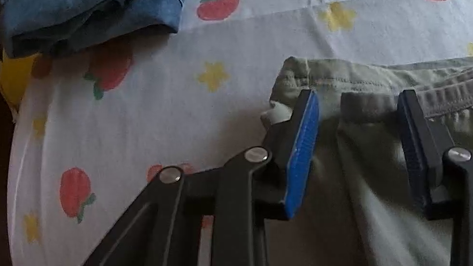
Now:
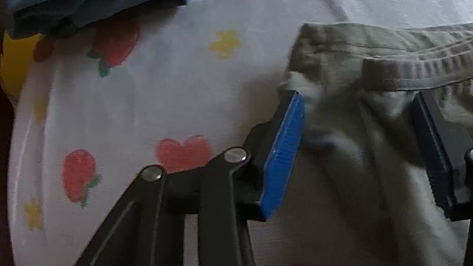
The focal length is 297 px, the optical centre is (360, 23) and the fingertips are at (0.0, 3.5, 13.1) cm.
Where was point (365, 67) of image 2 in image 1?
[347, 100]
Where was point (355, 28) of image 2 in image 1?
[339, 64]
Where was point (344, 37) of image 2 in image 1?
[328, 71]
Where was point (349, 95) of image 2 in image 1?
[329, 128]
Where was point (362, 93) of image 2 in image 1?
[342, 125]
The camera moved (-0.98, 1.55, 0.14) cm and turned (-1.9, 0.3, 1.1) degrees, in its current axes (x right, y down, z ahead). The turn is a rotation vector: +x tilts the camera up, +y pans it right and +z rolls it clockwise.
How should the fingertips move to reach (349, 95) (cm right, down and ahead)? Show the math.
Match in image 1: (329, 128)
Lens distortion: too large to triangulate
Estimated depth ≈ 12.9 cm
Right of the camera = (x − centre x) × depth ÷ focal length = (349 − 360) × 12.9 ÷ 297 = -0.5 cm
Down from the camera = (y − centre y) × depth ÷ focal length = (95 − 23) × 12.9 ÷ 297 = 3.1 cm
From the fingertips = (right, down, depth) − fingertips = (-0.5, 3.1, 12.9) − (0.0, 3.5, 13.1) = (-0.5, -0.4, -0.2) cm
If I closed now, would that point be between the fingertips? yes
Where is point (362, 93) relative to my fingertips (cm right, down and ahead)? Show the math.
Match in image 1: (342, 125)
Lens distortion: too large to triangulate
Estimated depth ≈ 12.8 cm
Right of the camera = (x − centre x) × depth ÷ focal length = (362 − 360) × 12.8 ÷ 297 = 0.1 cm
Down from the camera = (y − centre y) × depth ÷ focal length = (93 − 23) × 12.8 ÷ 297 = 3.0 cm
From the fingertips = (right, down, depth) − fingertips = (0.1, 3.0, 12.8) − (0.0, 3.5, 13.1) = (0.1, -0.5, -0.3) cm
If I closed now, would that point be between the fingertips? yes
